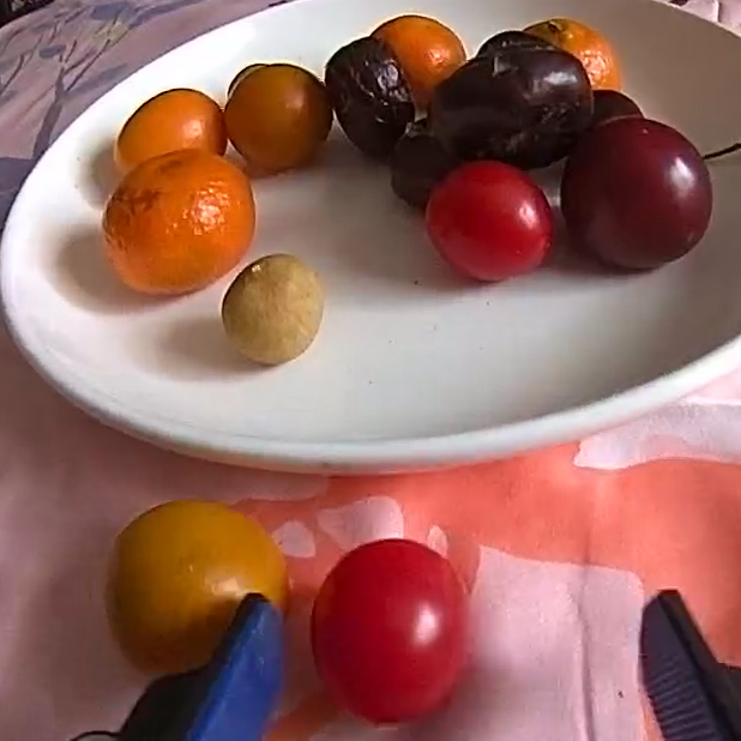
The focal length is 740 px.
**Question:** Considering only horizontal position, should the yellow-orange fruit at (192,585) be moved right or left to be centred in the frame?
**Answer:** right

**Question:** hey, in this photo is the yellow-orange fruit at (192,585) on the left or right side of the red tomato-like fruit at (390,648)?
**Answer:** left

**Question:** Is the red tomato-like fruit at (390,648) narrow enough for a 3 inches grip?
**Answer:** yes

